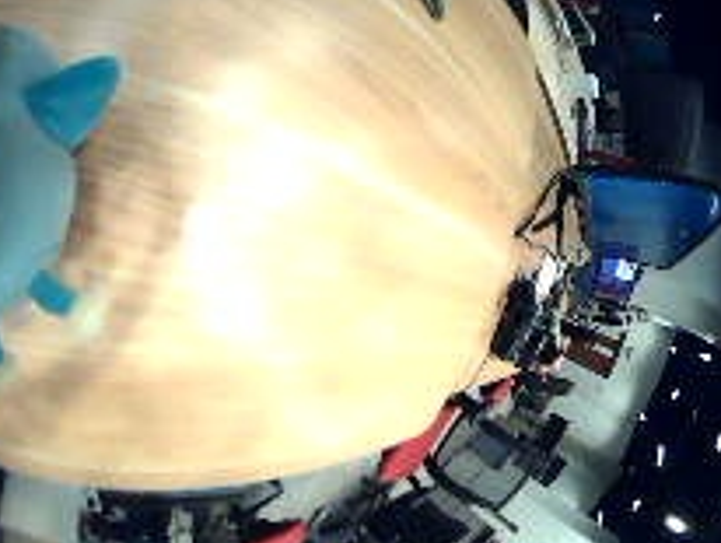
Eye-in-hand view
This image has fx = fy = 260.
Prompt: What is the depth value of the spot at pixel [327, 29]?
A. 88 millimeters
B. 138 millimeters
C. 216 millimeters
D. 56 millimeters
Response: B

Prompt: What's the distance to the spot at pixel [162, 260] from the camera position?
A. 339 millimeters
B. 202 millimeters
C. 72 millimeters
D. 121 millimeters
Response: D

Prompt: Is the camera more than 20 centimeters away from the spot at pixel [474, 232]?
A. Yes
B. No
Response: A

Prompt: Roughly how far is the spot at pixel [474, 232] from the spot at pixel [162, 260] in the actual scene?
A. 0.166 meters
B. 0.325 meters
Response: B

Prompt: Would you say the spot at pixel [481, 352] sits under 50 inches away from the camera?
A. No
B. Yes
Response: B

